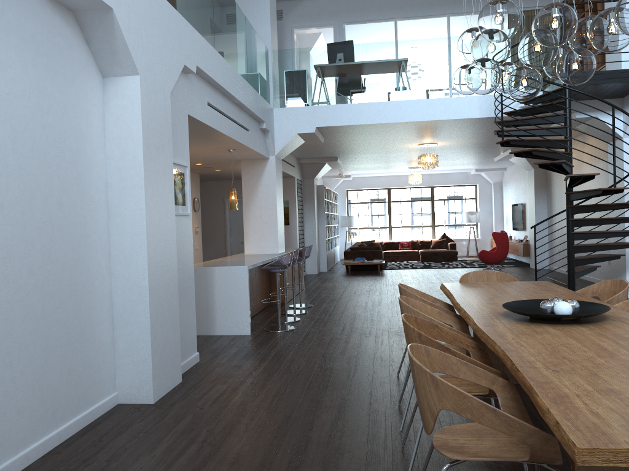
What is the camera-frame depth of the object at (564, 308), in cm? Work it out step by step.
Opposite edges: (553, 308), (572, 308)
Actual size parallel to the image plane: about 11.1 cm
Size in pixels = 572 - 553 = 19 px
Focal length: about 540 px
Depth = focal length * actual size / size in pixels = 540 * 11.1 / 19 = 315.5 cm
